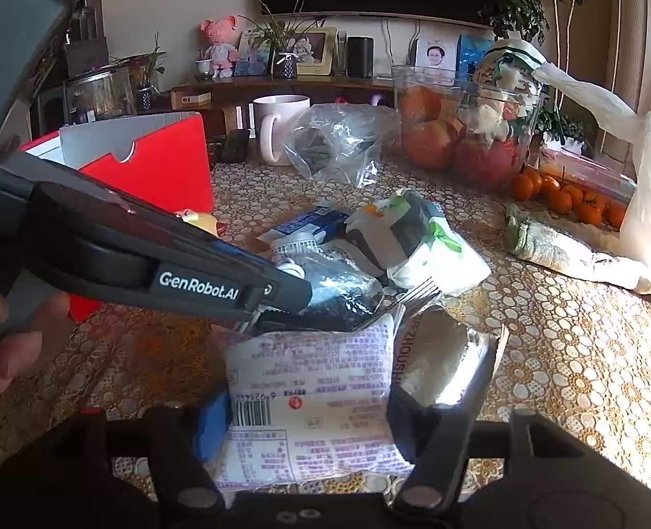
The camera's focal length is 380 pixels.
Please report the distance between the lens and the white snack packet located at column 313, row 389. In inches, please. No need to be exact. 5 inches.
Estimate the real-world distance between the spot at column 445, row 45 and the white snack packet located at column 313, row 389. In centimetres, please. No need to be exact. 194 centimetres.
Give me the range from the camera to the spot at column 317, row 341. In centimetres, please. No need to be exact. 13 centimetres.
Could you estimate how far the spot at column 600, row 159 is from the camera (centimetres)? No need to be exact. 130 centimetres.
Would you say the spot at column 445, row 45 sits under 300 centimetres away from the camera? Yep.
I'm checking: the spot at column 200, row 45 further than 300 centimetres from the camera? Nope.
